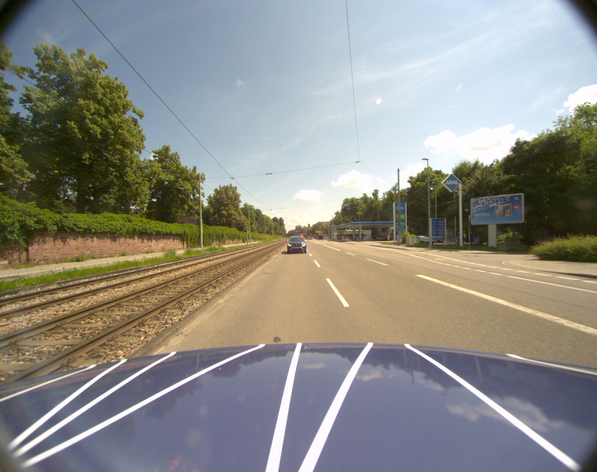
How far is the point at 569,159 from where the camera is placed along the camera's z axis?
19.6m

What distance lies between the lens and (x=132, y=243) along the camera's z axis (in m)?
17.7

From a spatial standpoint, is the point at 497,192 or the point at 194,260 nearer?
the point at 194,260

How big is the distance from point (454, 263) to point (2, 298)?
1868 centimetres

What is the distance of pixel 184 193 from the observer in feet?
93.6

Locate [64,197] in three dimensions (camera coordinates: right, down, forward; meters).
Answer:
(-21.68, -3.75, 19.28)

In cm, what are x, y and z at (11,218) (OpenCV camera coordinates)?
(-1340, -93, 974)

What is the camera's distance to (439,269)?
32.0 ft

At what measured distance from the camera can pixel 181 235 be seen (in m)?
24.7

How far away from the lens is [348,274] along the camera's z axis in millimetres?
8920

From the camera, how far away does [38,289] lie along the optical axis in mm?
6891

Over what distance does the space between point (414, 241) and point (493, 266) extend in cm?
2211

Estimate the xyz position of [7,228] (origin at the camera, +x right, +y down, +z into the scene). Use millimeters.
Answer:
(-13359, -473, 9571)

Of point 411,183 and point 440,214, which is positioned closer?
point 440,214

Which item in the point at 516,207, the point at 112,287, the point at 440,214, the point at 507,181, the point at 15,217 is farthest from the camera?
the point at 440,214

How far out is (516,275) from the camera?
344 inches

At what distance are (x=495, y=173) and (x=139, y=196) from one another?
1422 inches

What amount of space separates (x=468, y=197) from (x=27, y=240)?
34876 millimetres

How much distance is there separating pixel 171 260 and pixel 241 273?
7.34m

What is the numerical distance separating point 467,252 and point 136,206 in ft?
117

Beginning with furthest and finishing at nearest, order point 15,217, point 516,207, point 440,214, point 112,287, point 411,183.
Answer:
point 411,183, point 440,214, point 516,207, point 15,217, point 112,287

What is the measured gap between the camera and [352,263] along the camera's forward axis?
12.2 m

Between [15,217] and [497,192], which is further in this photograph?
[497,192]
